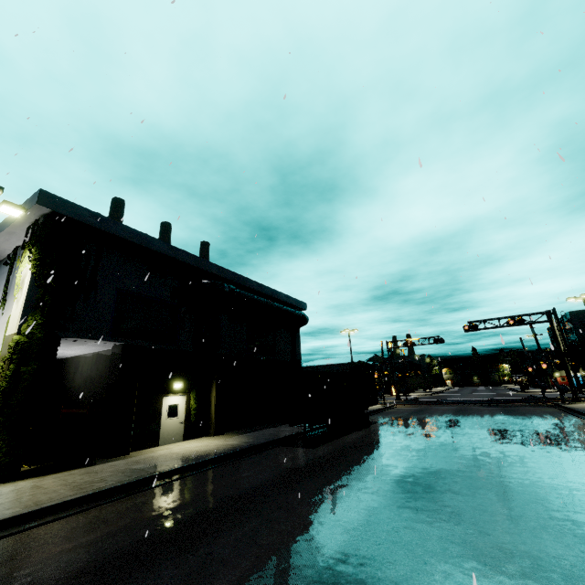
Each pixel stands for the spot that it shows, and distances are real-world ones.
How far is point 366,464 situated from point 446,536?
5.47 meters

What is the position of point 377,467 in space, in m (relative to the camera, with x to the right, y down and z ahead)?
(3.03, 6.20, 10.36)

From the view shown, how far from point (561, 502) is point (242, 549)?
7335 millimetres

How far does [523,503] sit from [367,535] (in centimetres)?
410

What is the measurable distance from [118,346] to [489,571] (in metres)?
15.1

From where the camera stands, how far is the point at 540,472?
9.03 meters

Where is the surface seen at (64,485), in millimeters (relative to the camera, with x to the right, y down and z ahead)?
(-7029, 5959, 9016)

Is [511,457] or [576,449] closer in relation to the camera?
[511,457]

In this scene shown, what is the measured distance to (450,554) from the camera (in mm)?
4984

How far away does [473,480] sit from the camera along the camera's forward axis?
8.58 metres

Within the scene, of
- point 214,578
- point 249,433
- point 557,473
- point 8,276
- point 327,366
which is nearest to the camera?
point 214,578

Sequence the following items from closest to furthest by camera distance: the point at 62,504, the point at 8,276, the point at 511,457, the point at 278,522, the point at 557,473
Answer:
the point at 278,522
the point at 62,504
the point at 557,473
the point at 511,457
the point at 8,276

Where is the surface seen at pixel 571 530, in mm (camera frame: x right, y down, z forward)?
(5307, 4525, 5559)

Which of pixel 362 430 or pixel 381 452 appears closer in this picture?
pixel 381 452

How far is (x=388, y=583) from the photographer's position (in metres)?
4.33

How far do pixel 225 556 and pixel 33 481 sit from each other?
28.7ft

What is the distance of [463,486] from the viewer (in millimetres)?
8102

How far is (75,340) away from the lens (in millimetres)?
12727

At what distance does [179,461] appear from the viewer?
455 inches

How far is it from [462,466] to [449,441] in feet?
15.2

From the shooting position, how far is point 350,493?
26.3 ft

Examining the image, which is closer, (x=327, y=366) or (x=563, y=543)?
(x=563, y=543)

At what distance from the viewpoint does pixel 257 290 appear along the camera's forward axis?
23.0m
